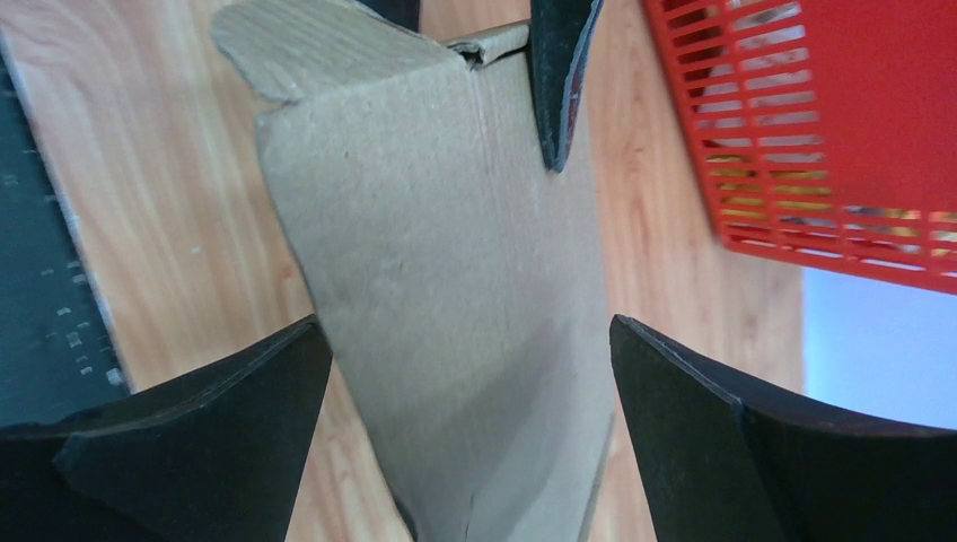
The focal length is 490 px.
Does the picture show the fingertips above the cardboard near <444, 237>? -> No.
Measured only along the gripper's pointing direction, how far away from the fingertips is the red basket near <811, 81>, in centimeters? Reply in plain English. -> Around 21.9 centimetres forward.
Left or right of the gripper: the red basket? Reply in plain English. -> From what I can see, right.
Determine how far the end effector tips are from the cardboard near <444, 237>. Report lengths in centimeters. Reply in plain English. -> Estimated at 4.8 centimetres.
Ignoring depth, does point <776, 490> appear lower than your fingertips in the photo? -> Yes.
